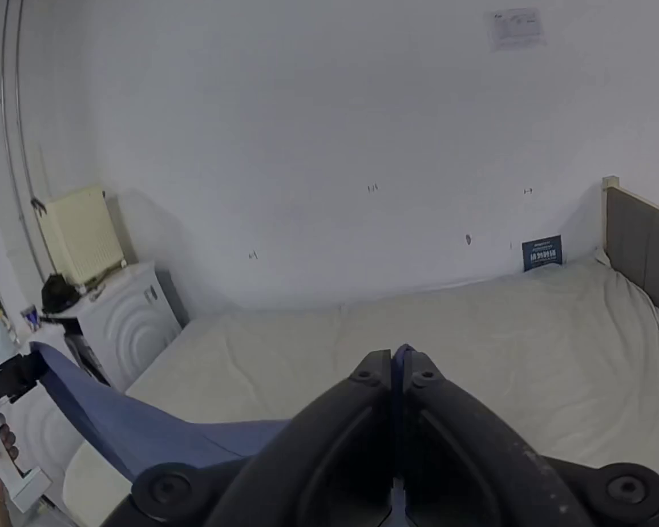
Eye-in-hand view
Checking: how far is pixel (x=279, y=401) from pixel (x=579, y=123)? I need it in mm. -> 1439
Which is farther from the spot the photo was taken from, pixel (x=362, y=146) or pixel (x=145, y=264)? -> pixel (x=145, y=264)
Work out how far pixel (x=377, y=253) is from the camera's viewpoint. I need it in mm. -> 1347
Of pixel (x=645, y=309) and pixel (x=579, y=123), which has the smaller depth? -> pixel (x=645, y=309)
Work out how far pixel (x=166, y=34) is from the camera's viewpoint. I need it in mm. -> 1212
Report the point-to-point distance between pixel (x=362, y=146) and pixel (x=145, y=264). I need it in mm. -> 1291
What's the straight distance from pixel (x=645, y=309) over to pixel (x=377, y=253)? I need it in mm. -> 1025
